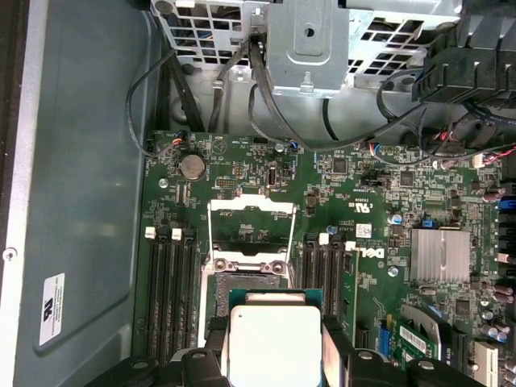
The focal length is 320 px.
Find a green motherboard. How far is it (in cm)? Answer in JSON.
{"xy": [360, 211], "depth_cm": 26.8}
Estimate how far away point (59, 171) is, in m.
0.15
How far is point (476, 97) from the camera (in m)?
0.21
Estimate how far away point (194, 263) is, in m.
0.26
